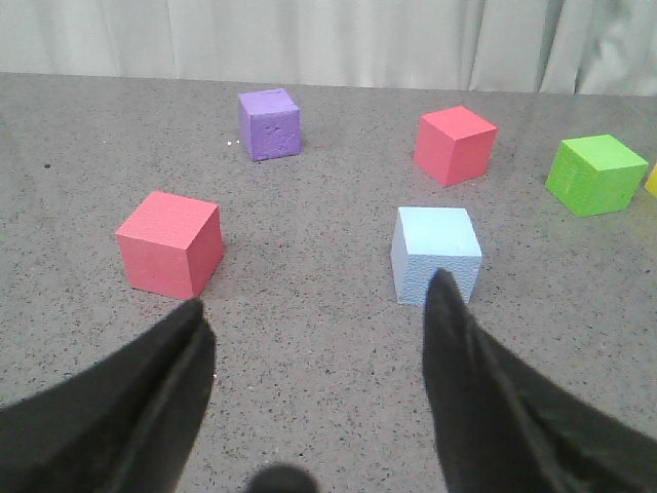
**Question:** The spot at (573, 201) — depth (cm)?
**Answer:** Somewhere near 53.7 cm.

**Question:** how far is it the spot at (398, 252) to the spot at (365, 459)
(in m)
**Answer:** The distance is about 0.170 m.

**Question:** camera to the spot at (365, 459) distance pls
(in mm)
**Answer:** Depth: 326 mm.

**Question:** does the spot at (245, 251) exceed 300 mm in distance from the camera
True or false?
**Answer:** true

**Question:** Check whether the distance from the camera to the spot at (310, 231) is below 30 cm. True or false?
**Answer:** false

